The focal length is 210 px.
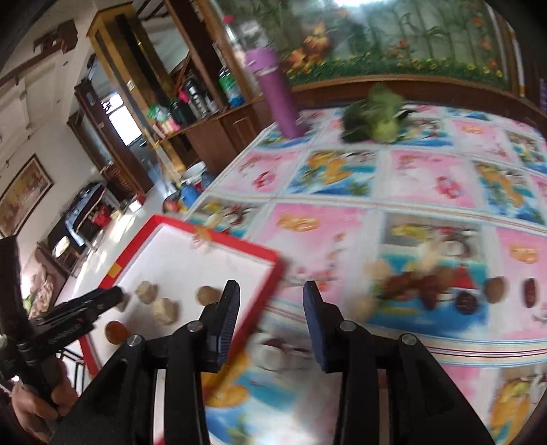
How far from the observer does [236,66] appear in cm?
104.1

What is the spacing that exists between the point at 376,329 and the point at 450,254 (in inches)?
4.06

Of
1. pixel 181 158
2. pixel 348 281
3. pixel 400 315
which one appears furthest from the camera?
pixel 181 158

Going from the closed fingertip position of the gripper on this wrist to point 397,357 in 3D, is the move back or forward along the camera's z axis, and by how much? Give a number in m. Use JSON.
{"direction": "back", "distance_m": 0.070}

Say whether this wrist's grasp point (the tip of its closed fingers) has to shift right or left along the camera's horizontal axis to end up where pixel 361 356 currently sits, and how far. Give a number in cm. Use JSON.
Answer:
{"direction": "right", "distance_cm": 3.0}

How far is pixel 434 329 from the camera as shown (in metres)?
0.115

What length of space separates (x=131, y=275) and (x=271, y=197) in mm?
257

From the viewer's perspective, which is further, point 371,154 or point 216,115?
point 216,115

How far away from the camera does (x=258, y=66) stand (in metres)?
0.323

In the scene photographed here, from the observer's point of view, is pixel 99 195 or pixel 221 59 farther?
pixel 99 195

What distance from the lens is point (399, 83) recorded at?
72.0cm

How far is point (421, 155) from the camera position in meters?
0.250

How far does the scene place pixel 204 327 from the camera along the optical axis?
3.03 inches

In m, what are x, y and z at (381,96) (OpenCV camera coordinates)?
(0.179, -0.219, 0.257)

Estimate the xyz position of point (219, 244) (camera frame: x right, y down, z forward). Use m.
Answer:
(-0.064, 0.016, 0.257)

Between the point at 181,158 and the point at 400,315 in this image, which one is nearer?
the point at 400,315

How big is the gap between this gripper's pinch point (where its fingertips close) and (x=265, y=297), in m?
0.061

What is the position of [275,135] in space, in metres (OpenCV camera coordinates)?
(0.011, -0.232, 0.470)

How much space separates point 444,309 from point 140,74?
7.633 ft

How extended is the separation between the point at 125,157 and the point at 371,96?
144.92 inches

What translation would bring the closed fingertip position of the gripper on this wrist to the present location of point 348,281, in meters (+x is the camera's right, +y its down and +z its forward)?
(0.068, 0.008, 0.048)

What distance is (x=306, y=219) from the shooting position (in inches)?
9.81

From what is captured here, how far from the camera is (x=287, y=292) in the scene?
19.4 cm

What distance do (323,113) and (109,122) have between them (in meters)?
3.584

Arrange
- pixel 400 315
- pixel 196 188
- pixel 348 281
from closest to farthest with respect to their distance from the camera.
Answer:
pixel 400 315 → pixel 348 281 → pixel 196 188

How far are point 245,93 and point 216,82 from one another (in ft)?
0.836

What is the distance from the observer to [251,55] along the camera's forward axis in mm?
309
